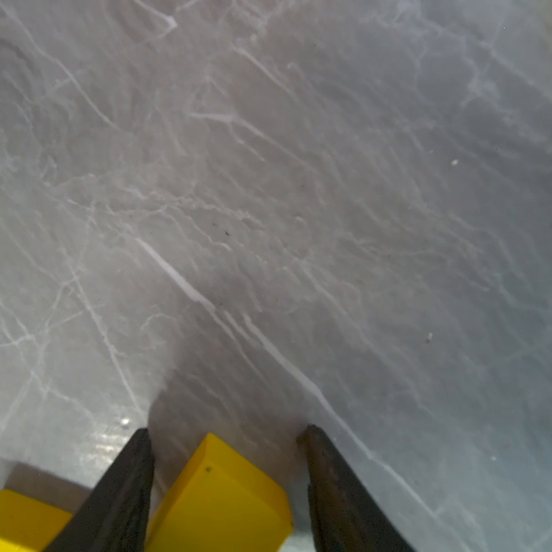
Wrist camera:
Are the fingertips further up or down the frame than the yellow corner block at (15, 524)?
up

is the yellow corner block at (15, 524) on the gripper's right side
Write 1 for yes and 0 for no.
0

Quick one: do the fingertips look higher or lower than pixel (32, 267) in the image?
lower

